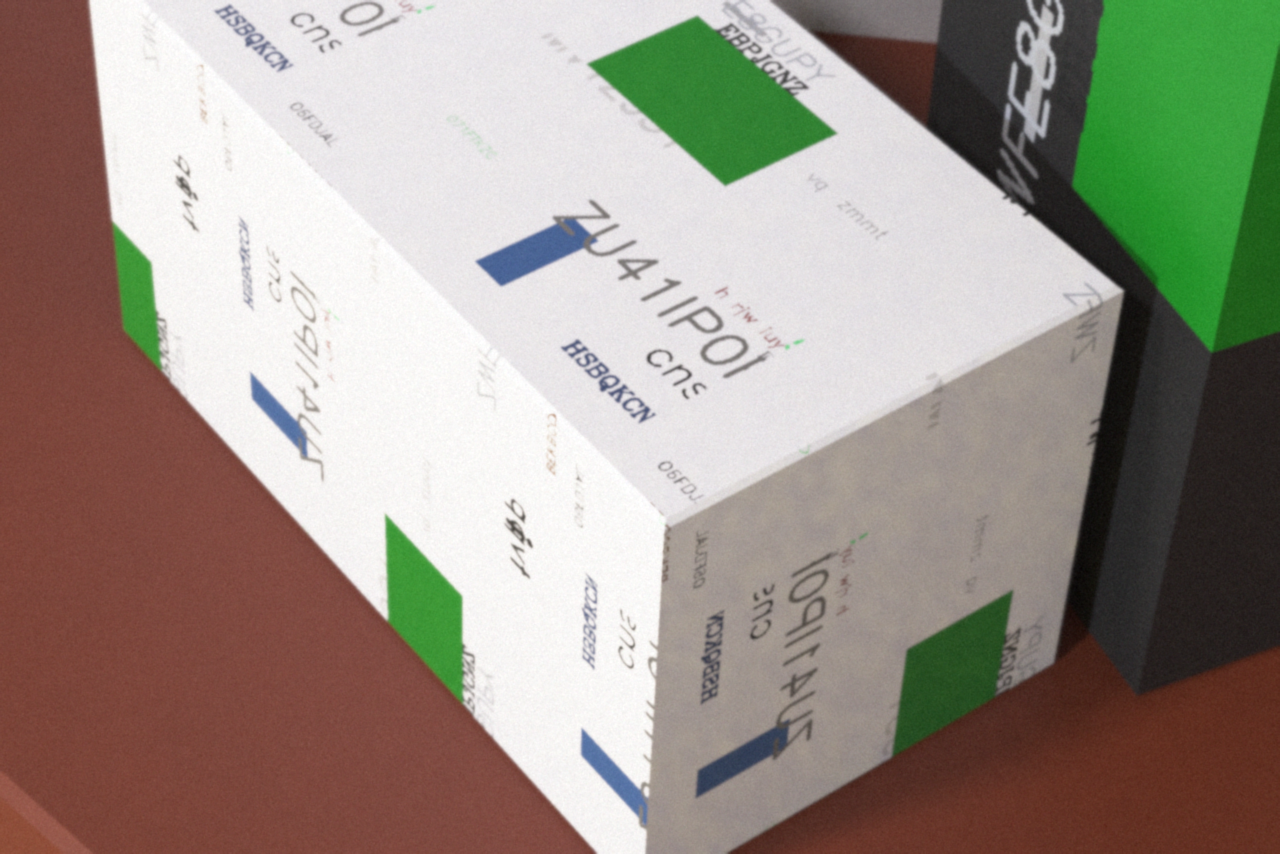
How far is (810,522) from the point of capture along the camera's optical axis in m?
0.41

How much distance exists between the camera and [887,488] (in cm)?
41.8

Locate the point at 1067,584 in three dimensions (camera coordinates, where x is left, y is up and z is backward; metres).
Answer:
(-0.061, -0.022, -0.464)

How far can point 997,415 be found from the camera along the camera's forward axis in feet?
1.39

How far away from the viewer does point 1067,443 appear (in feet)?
1.44

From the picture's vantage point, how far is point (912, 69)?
0.57m

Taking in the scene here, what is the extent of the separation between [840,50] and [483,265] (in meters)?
0.17

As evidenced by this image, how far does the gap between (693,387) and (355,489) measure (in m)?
0.08

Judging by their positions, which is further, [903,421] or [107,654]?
[107,654]

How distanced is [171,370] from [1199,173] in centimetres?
17.3

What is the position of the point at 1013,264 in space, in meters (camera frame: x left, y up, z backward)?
(-0.049, 0.021, -0.426)

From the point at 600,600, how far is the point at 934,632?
5.7 cm

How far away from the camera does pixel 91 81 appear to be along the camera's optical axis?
0.56 metres

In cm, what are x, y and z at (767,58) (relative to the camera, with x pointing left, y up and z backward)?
(-1.8, 5.1, -45.5)

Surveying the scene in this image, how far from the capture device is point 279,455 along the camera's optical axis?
48.6cm

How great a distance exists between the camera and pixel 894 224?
0.43m

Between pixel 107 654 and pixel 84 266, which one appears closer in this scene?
pixel 107 654

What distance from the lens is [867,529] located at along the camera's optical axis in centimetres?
42.1

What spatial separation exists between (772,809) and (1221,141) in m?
0.11

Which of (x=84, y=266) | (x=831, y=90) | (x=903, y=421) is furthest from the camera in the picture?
(x=84, y=266)

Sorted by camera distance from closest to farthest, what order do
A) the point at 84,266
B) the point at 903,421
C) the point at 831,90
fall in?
1. the point at 903,421
2. the point at 831,90
3. the point at 84,266

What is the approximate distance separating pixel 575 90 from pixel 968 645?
0.309 feet

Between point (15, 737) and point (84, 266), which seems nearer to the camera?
point (15, 737)
